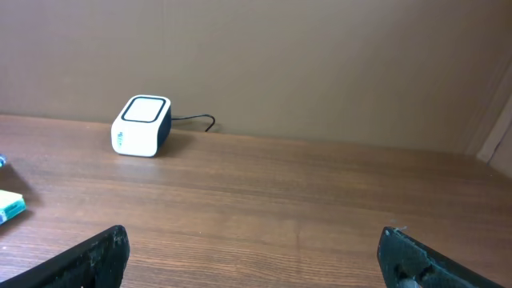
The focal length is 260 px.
With 60 centimetres more along my pointing direction, would I still be short of the white barcode scanner? Answer: nope
Determine the left-right offset of the white barcode scanner from the fingertips. Tell me briefly. Answer: 21.4 centimetres to the left or so.
